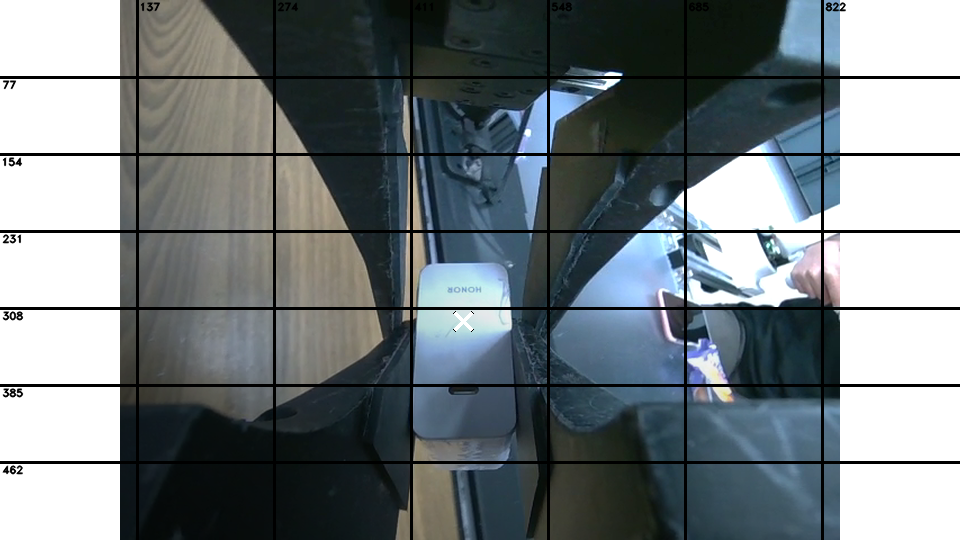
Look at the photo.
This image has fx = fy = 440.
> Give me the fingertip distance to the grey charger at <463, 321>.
16 millimetres.
